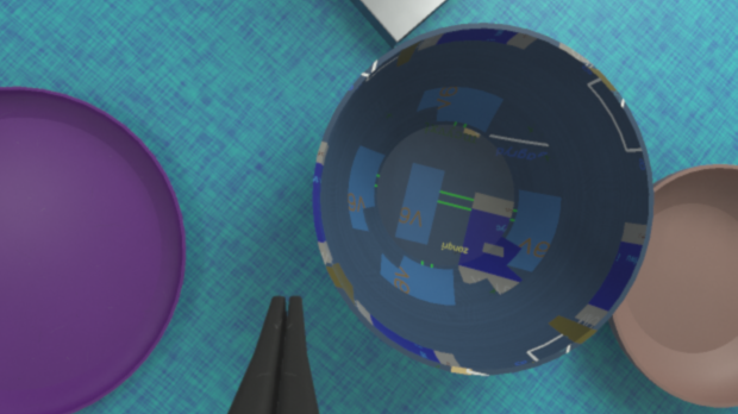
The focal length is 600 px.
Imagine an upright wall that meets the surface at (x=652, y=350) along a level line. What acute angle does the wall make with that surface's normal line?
approximately 27 degrees

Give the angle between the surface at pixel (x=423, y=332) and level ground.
approximately 69 degrees

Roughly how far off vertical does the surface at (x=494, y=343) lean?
approximately 18 degrees

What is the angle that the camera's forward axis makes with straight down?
approximately 8 degrees

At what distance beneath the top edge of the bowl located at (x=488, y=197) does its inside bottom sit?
approximately 76 mm

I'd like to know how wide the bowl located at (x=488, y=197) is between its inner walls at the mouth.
approximately 159 mm

